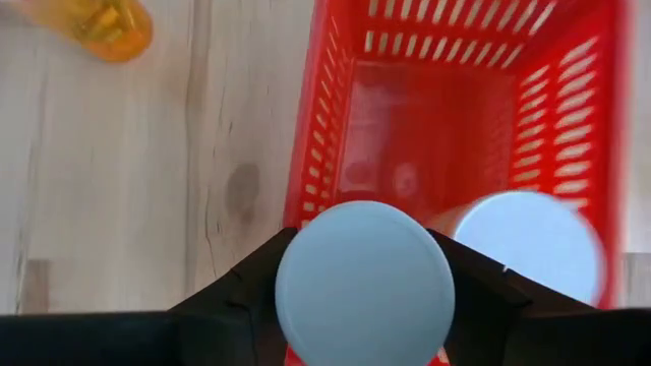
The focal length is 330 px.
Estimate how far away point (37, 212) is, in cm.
17.2
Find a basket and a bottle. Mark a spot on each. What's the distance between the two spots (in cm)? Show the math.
Basket: at (460, 101), depth ≈ 17.4 cm
Bottle: at (107, 24), depth ≈ 15.6 cm
Gap in the image plane ≈ 17.8 cm
Depth gap = 17.4 − 15.6 = 1.8 cm
Straight-line distance = √(gap in the image plane² + depth gap²) = √(17.8² + 1.8²) = 17.9 cm
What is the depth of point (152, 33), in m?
0.18
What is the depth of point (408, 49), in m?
0.17
